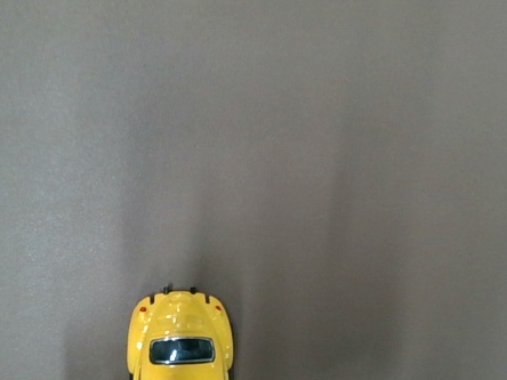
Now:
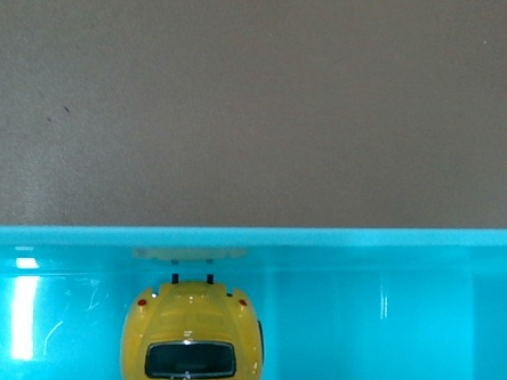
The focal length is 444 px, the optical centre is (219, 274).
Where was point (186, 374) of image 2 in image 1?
moved
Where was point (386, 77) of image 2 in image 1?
out of view
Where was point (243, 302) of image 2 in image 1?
moved
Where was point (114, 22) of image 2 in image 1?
out of view
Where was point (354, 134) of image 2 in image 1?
out of view
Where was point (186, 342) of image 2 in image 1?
moved
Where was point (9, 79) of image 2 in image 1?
out of view
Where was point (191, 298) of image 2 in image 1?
moved
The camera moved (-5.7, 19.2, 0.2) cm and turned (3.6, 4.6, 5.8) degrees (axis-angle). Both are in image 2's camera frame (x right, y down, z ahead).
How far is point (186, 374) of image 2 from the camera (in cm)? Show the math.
In image 1: it moved, so can't triangulate
Estimated depth: about 12.6 cm
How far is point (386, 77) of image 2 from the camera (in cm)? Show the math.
In image 1: out of view, so can't triangulate
Estimated depth: about 21.3 cm
